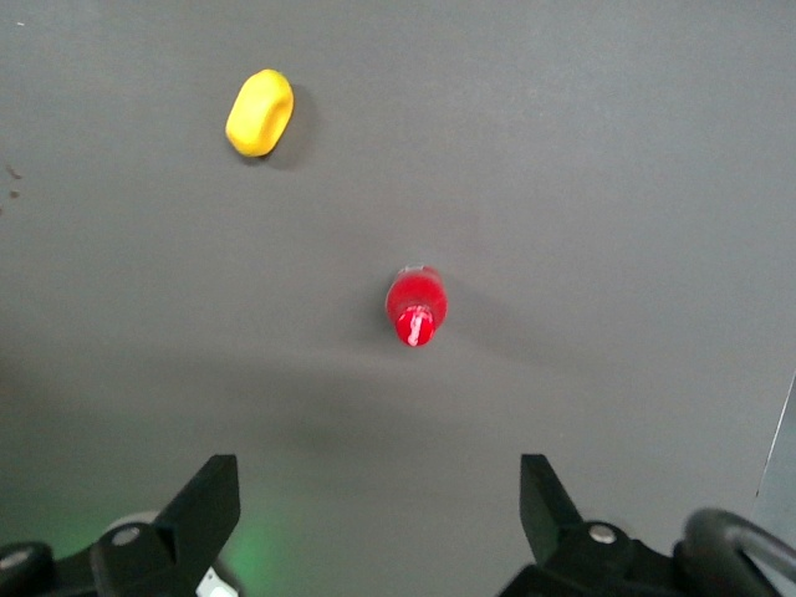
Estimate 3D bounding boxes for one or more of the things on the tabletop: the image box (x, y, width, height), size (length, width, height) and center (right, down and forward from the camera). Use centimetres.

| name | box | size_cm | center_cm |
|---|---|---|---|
| red plastic bottle | [386, 266, 62, 81] | [4.7, 3.9, 18.8] | [1.6, -0.4, 41.6] |
| yellow plastic object | [225, 70, 69, 87] | [7.8, 4.4, 4.7] | [-12.8, -17.5, 46.1] |

